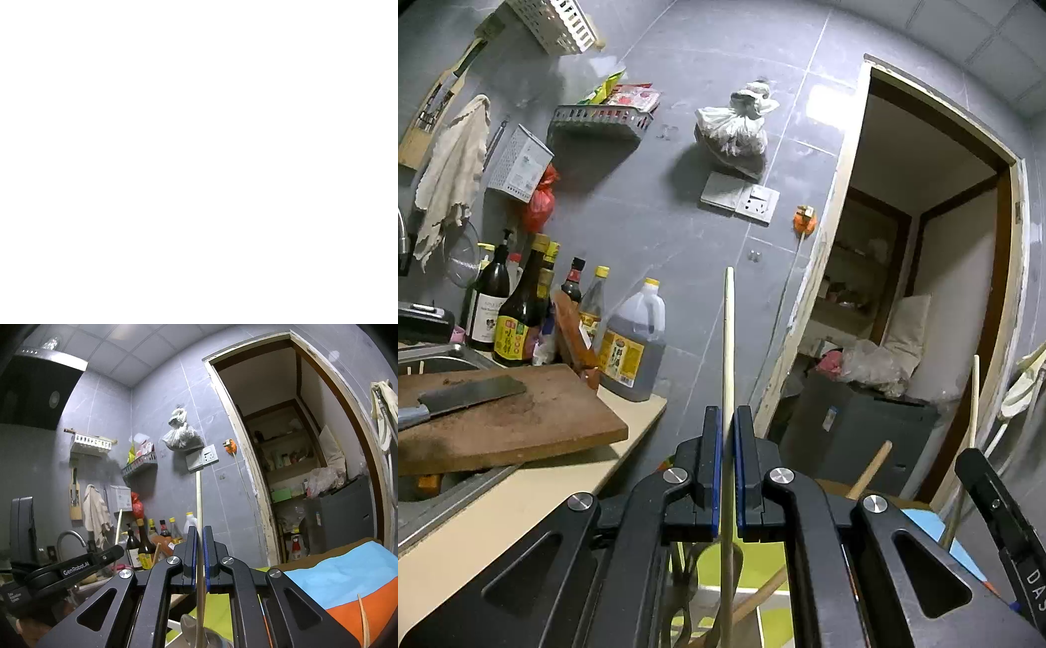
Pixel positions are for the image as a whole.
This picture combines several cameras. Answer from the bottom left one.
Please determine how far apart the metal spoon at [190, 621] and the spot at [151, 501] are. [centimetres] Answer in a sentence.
The distance is about 88.9 cm.
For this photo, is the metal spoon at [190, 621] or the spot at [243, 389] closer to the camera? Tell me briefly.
Going with the metal spoon at [190, 621].
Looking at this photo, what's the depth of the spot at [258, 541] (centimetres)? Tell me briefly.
62.0 cm from the camera.
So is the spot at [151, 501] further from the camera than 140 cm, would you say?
no
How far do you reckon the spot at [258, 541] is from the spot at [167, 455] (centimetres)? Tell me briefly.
67.9 cm or so.
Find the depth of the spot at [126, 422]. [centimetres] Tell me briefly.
Around 107.2 cm.
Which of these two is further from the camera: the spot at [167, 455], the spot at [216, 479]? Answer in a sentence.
The spot at [167, 455] sits farther back.
